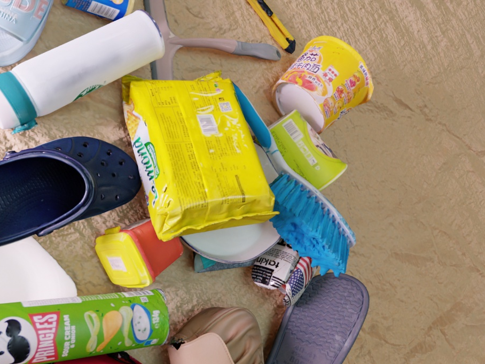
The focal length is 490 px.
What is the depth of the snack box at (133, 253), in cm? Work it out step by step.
Opposite edges: (94, 249), (183, 249)
Actual size ≈ 11.3 cm
Apparent size = 183 − 94 = 89 px
Depth = focal length × actual size ÷ apparent size = 490 × 11.3 ÷ 89 = 62.2 cm
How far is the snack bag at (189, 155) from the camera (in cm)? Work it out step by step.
Opposite edges: (179, 80), (217, 229)
Actual size ≈ 19.8 cm
Apparent size = √((217 − 179)² + (229 − 80)²) = 154 px
Depth = focal length × actual size ÷ apparent size = 490 × 19.8 ÷ 154 = 63.0 cm
